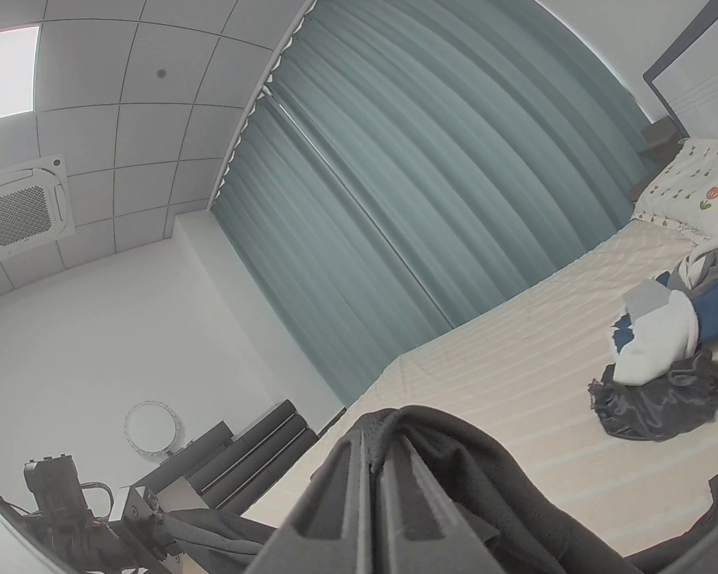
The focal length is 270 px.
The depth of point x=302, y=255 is 2.452 meters.
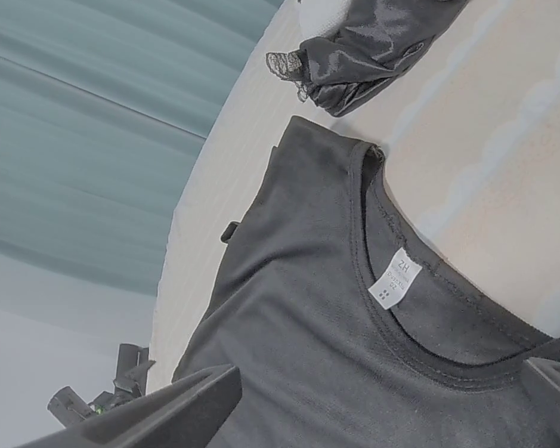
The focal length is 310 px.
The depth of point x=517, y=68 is 0.117 meters.
